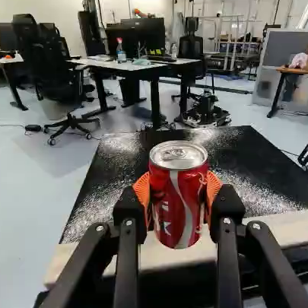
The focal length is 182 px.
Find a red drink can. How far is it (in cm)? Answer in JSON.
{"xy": [179, 195], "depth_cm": 15.7}
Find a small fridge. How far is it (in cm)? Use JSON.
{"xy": [247, 159], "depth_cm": 42.8}
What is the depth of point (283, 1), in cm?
581.5
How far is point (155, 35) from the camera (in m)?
2.06
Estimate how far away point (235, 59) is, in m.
5.35
